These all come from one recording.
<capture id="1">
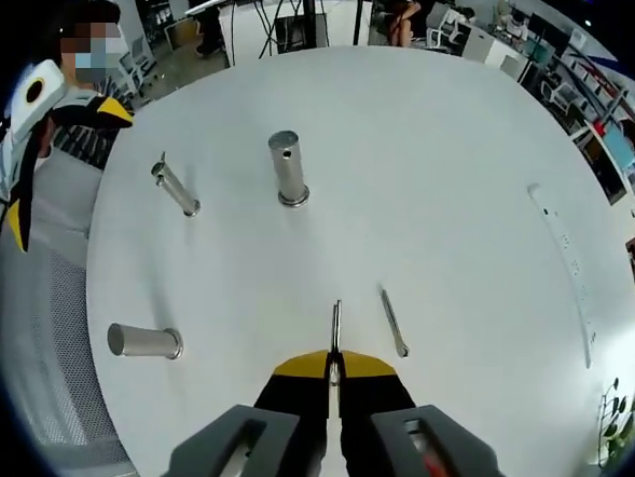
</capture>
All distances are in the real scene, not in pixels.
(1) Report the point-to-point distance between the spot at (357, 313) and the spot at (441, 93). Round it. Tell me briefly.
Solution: Approximately 38 cm.
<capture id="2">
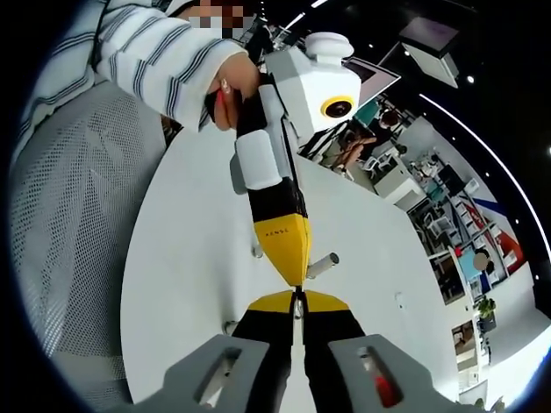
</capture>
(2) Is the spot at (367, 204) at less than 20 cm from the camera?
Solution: No.
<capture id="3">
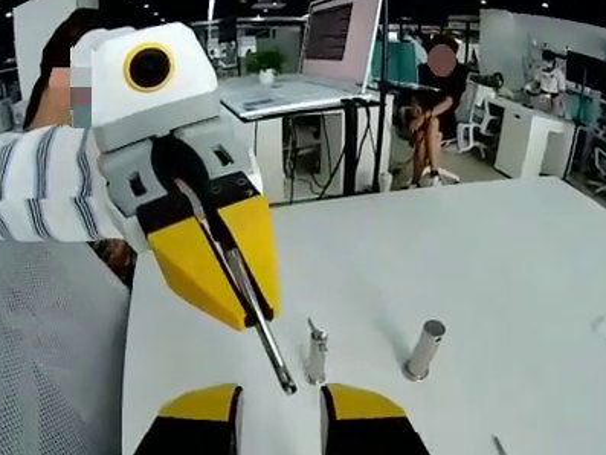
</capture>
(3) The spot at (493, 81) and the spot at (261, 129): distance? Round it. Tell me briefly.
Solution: ~344 cm
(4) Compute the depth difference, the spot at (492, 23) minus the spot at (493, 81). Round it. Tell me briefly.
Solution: Around 78 cm deeper.
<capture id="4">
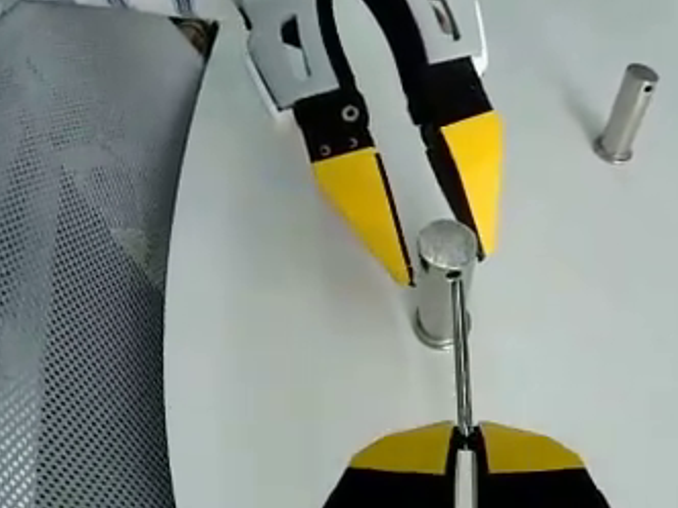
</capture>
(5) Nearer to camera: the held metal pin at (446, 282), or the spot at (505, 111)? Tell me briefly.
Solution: The held metal pin at (446, 282) is closest.
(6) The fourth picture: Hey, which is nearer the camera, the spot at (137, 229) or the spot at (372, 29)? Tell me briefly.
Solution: The spot at (137, 229) is closest.
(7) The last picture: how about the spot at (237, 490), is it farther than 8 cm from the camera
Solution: Yes.
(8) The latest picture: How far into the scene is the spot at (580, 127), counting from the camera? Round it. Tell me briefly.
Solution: I'd estimate 25 cm.
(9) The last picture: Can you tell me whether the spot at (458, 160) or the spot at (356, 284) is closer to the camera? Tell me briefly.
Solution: The spot at (458, 160), by the look of it.
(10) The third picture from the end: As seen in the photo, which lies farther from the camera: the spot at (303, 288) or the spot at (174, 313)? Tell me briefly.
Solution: The spot at (303, 288) is deeper.
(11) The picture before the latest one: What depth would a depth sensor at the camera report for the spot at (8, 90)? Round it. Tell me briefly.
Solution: 242 cm, roughly.
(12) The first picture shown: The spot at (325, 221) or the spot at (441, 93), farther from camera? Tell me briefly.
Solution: The farther one is the spot at (441, 93).
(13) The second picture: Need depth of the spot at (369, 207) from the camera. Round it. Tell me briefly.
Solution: I'd estimate 61 cm.
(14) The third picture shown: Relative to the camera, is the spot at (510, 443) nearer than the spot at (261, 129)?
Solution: Yes.
